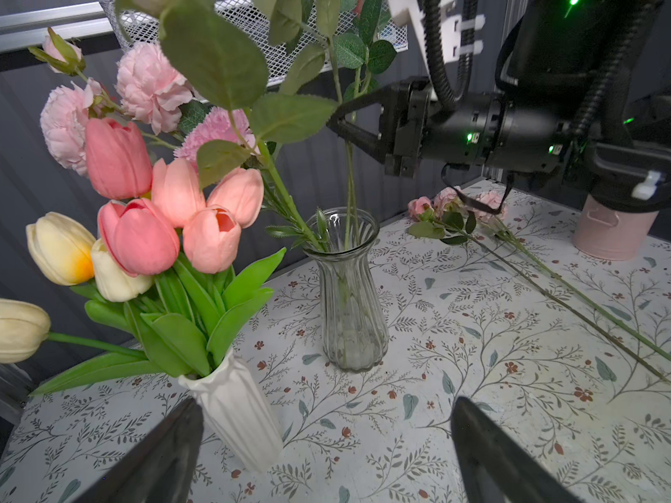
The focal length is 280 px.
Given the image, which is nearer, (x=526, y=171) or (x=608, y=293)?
(x=526, y=171)

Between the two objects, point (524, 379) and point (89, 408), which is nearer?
point (524, 379)

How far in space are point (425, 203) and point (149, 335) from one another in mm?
602

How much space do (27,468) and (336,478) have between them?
17.44 inches

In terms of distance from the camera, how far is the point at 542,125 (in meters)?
0.212

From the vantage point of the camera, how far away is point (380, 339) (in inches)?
15.52

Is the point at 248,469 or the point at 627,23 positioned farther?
the point at 248,469

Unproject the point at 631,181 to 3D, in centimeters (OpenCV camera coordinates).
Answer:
(18.8, -4.2, 18.7)

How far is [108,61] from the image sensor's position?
14.83 inches

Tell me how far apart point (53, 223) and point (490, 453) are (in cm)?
24.2

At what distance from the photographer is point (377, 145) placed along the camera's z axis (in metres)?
0.263

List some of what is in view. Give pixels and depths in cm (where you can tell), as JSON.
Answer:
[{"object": "white vase", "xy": [235, 418], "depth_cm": 27.1}, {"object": "clear glass vase", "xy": [350, 296]}]

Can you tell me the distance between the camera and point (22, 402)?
486mm

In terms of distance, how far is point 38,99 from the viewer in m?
0.360

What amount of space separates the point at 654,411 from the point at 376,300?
330 millimetres

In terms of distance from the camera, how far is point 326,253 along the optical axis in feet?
0.988

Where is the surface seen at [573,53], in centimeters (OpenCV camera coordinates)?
(15.1, -11.8, 18.5)

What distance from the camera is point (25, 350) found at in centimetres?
16.0
